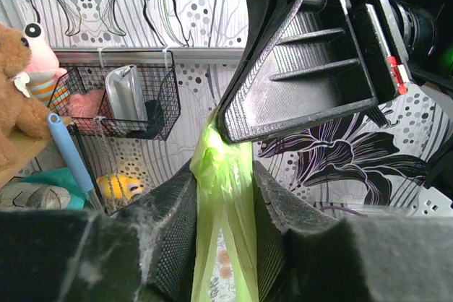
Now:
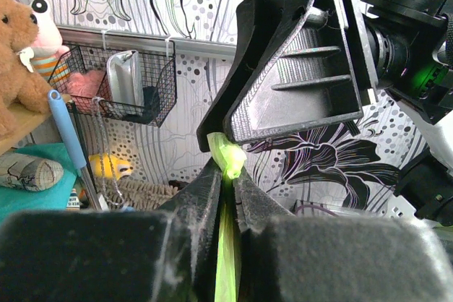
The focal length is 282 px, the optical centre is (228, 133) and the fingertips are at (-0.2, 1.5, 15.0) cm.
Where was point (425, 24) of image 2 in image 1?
out of view
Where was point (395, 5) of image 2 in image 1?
out of view
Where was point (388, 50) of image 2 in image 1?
[412, 25]
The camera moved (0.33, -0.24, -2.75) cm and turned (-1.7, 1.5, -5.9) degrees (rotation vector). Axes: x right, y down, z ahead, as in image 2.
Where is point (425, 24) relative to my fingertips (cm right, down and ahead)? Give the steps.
Same point in image 1: out of view, so can't triangulate
Depth ≈ 21.1 cm
Right of the camera ≈ 14.9 cm
Down from the camera ≈ -8.3 cm
From the fingertips = (right, down, depth) - fingertips = (14.9, -8.3, 21.1) - (-0.2, 1.5, 15.0) = (15.1, -9.8, 6.1) cm
Between the fingers? no
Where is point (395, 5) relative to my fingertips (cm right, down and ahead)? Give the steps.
Same point in image 1: out of view, so can't triangulate
Depth ≈ 20.2 cm
Right of the camera ≈ 12.1 cm
Down from the camera ≈ -9.4 cm
From the fingertips = (right, down, depth) - fingertips = (12.1, -9.4, 20.2) - (-0.2, 1.5, 15.0) = (12.3, -10.9, 5.2) cm
Between the fingers? no
